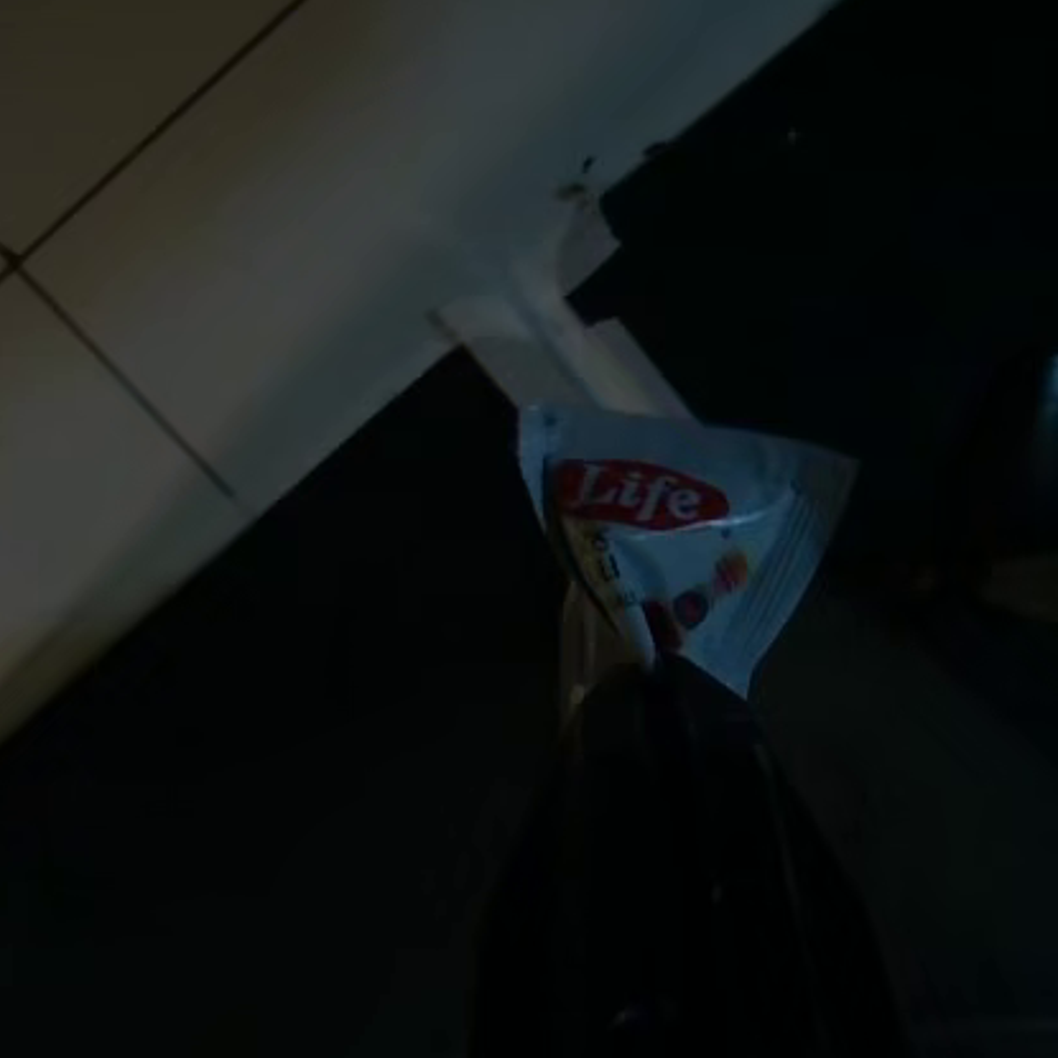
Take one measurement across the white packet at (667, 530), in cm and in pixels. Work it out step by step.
Real span: about 3.8 cm
Endpoints: (524, 479), (809, 582)
Apparent span = sqrt((809 - 524)^2 + (582 - 479)^2) = 303 px
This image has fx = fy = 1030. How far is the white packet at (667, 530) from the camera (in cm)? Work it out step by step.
Distance = focal length * real span / apparent span = 1030 * 3.8 / 303 = 12.9 cm
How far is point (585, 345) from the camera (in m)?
0.53
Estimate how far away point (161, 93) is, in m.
0.48
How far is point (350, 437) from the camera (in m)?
0.53
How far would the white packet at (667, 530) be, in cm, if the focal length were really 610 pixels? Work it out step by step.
Distance = focal length * real span / apparent span = 610 * 3.8 / 303 = 7.7 cm
